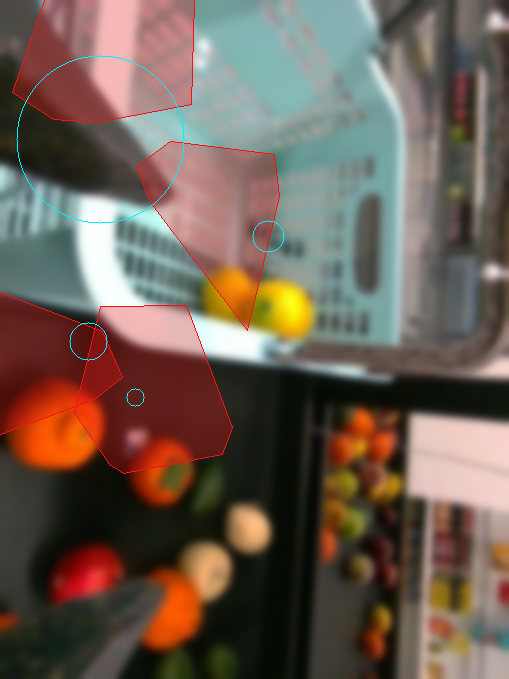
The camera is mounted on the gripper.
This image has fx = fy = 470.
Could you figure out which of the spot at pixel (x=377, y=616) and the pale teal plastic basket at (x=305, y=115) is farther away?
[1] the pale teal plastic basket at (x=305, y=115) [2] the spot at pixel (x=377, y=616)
2
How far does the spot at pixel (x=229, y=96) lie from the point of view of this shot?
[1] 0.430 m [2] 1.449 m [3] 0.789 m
1
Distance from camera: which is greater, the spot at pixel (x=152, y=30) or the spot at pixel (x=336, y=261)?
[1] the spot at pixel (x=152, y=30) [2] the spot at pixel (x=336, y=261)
2
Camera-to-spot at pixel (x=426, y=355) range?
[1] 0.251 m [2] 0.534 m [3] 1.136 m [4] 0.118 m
1
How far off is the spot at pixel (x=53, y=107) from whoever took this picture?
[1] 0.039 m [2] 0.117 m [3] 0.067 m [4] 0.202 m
3
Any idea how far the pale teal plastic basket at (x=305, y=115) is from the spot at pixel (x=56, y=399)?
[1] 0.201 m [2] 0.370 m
2
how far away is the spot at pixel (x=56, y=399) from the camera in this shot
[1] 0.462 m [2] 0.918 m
1
